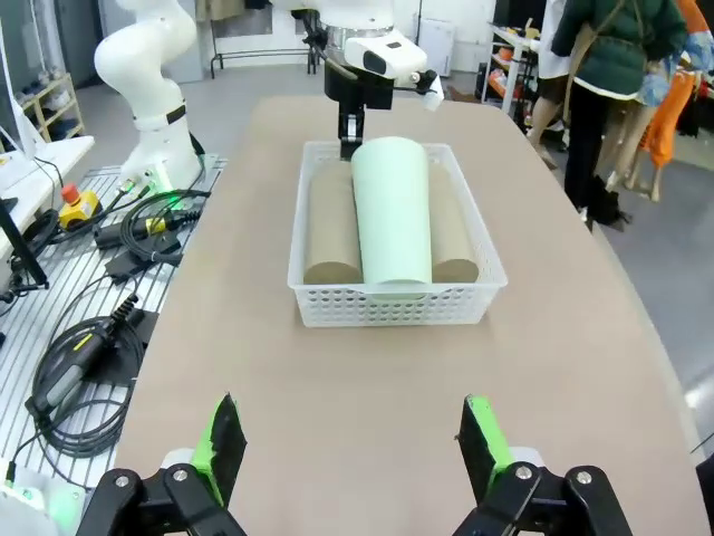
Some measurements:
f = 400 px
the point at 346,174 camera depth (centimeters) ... 46.4
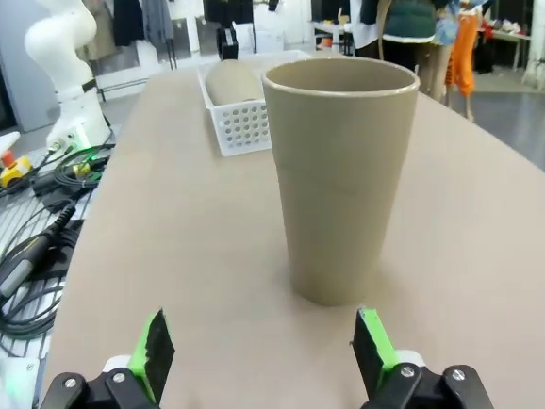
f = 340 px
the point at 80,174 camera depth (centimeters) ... 72.2
